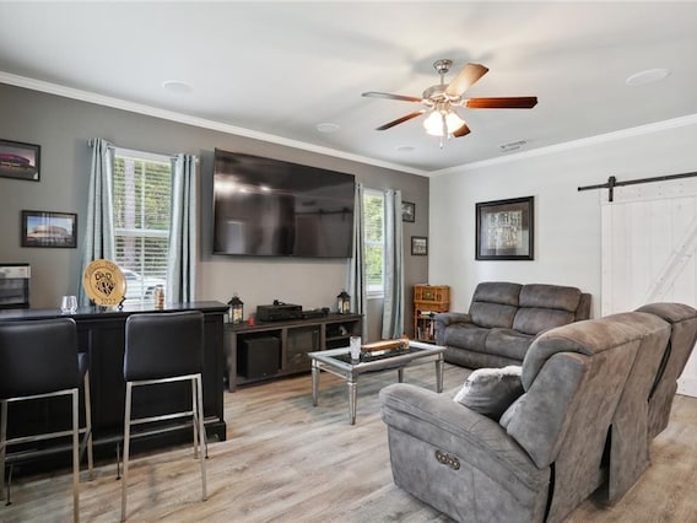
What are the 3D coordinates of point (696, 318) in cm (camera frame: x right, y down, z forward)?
(222, 37, 262)

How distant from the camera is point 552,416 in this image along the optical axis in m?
1.62

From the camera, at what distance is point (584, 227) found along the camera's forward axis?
16.1ft

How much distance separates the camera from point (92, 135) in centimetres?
352

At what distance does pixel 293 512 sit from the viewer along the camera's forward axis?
2048 mm

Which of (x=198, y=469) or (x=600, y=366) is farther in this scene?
(x=198, y=469)

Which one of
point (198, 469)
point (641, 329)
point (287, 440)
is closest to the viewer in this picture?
point (641, 329)

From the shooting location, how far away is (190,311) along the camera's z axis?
8.50 ft

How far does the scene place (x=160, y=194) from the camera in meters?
3.91

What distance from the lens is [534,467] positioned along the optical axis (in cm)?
167

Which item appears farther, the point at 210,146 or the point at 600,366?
the point at 210,146

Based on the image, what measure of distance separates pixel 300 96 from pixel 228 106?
0.75 meters

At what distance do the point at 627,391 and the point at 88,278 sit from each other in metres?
3.22

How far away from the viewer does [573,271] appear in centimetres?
498

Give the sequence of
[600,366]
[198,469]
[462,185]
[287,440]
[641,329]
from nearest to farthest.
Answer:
[600,366], [641,329], [198,469], [287,440], [462,185]

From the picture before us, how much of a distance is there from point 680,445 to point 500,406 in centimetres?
209

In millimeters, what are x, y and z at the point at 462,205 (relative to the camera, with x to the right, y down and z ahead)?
(1748, -866, 6175)

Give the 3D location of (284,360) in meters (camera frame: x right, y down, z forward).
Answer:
(-0.72, 1.09, 4.30)

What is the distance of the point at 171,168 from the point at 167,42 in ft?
4.94

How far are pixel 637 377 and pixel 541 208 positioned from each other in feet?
11.6

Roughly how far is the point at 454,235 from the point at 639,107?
2.82 m

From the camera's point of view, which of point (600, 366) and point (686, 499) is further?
point (686, 499)

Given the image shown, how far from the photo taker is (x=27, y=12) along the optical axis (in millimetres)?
2348
